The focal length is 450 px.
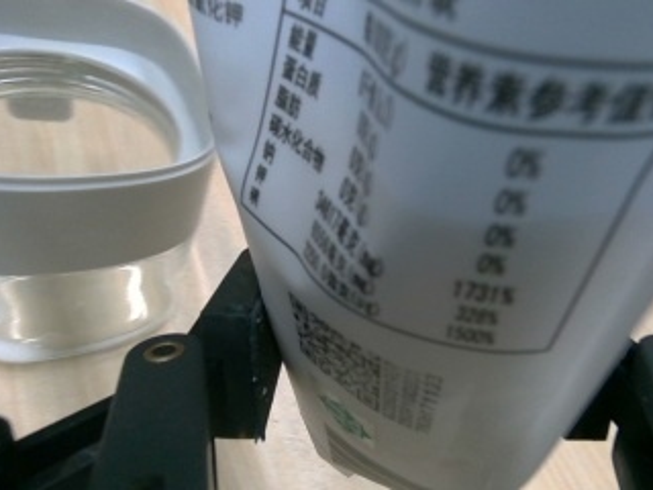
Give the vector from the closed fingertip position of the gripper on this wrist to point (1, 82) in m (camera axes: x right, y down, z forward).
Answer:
(-0.112, -0.055, 0.026)

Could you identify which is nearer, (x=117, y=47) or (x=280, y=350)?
(x=280, y=350)

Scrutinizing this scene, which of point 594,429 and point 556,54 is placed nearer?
point 556,54

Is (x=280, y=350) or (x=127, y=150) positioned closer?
(x=280, y=350)

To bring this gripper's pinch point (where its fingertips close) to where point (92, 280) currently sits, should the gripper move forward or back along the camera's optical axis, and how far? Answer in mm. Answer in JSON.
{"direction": "forward", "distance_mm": 79}

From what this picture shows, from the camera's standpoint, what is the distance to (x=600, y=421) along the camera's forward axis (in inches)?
2.91

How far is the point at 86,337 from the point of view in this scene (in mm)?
179

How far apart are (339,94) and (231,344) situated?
0.152ft

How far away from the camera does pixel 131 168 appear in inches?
9.17

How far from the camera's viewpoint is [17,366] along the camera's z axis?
166 mm

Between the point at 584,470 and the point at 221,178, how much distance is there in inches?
10.23

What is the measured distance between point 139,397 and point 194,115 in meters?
0.097

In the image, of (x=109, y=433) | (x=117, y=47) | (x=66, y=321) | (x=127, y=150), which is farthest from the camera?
(x=127, y=150)

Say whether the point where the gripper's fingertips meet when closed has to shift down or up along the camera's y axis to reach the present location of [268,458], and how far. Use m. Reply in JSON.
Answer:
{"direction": "down", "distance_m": 0.079}

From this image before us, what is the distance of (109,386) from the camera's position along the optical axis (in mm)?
173

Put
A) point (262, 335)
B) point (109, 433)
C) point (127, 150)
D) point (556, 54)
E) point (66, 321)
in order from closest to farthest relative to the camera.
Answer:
1. point (556, 54)
2. point (109, 433)
3. point (262, 335)
4. point (66, 321)
5. point (127, 150)

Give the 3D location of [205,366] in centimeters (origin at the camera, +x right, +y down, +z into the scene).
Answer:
(-1.8, 1.8, 6.9)

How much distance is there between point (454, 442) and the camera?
0.068 meters

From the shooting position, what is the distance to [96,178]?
0.331 ft

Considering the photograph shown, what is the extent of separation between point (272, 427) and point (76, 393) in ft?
0.246

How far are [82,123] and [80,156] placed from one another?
0.075 ft

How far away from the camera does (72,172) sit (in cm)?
21.8

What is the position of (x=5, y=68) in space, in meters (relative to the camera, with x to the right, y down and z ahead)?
(-0.094, -0.052, 0.136)

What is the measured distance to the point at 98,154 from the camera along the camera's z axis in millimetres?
230

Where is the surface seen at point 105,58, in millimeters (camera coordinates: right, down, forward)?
(-71, -60, 147)

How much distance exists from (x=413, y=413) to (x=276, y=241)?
32mm

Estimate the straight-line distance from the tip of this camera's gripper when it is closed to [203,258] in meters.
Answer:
0.132
